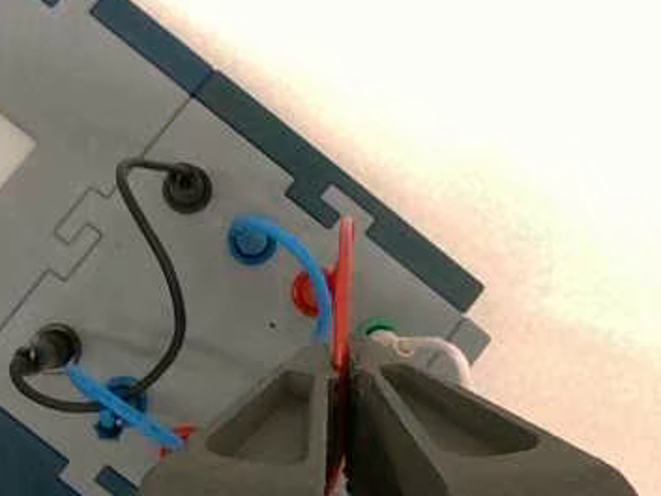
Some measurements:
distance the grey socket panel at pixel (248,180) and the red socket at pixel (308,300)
39 mm

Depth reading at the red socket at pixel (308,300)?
230 mm

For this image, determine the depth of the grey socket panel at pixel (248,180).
230 mm

